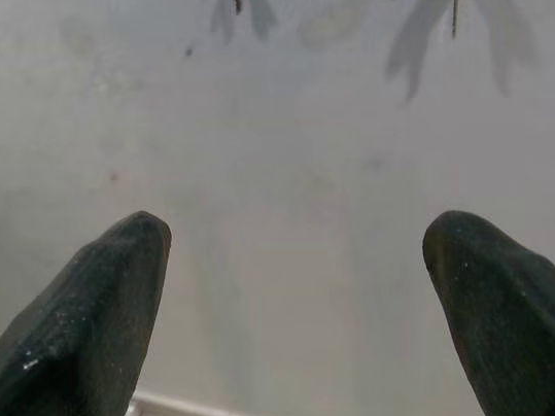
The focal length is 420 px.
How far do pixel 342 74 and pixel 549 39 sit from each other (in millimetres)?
198

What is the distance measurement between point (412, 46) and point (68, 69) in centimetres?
46.1

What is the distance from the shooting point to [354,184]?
0.520 meters

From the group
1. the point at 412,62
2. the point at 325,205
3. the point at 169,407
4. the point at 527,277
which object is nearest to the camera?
the point at 527,277

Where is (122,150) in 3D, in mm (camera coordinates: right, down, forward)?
(-230, -85, 603)

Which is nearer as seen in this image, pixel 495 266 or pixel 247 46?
pixel 495 266

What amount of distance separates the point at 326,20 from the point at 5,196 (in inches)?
27.54

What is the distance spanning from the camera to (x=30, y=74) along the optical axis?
603 mm

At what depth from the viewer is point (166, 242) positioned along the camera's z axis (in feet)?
0.323

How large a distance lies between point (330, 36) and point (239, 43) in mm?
110

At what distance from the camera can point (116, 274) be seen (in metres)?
0.069

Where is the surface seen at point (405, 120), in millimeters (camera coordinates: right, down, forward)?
(144, -98, 472)

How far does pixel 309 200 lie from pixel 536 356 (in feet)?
1.588

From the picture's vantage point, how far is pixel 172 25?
510 mm

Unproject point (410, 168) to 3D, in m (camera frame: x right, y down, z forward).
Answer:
(0.156, -0.047, 0.491)

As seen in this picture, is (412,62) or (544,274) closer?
(544,274)

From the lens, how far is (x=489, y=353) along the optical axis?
7.5 centimetres

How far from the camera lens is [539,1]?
392 millimetres

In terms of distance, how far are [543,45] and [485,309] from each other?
429 millimetres

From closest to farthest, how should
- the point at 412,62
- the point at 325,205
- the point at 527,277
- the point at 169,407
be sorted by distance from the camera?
the point at 527,277
the point at 412,62
the point at 325,205
the point at 169,407

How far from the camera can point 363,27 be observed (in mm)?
447

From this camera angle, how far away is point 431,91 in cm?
45.1
